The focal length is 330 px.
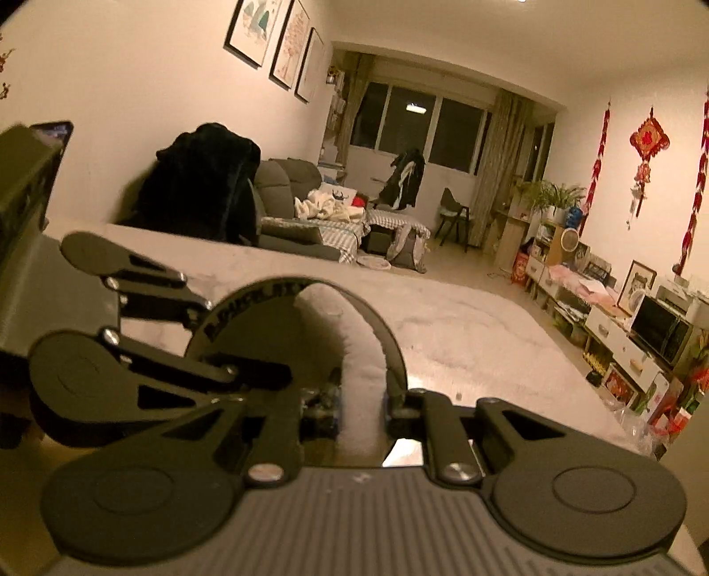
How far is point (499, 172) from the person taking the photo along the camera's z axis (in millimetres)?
4129

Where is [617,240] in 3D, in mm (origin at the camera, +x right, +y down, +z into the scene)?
(2049, -451, 2098)

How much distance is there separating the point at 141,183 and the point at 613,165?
10.916 feet

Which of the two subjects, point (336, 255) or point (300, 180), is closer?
point (336, 255)

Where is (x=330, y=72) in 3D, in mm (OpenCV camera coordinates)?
(-395, -2471, 3043)

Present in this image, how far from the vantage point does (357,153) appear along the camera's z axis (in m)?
4.21

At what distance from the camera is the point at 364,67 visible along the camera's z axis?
3.55m

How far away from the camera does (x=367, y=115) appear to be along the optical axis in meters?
4.05

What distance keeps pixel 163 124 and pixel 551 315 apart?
302.6cm

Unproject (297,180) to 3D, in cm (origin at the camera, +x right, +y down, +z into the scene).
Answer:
(-53.2, -89.2, 241.1)

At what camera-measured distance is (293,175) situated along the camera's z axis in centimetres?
239.8

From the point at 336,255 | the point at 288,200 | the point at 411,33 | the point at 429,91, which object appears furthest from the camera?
the point at 429,91

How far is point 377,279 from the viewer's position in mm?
484

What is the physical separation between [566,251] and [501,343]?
288.5cm

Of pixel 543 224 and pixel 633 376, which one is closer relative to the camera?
pixel 633 376

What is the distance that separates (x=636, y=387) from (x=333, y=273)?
192.0cm

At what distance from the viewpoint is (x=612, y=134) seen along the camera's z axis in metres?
2.14

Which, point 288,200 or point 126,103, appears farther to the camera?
point 288,200

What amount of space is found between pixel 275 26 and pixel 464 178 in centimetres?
346.3

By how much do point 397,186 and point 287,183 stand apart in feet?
5.13

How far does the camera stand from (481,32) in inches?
92.78

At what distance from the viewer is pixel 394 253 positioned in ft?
9.35

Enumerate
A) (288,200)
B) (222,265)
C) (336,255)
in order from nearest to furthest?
(222,265) → (336,255) → (288,200)
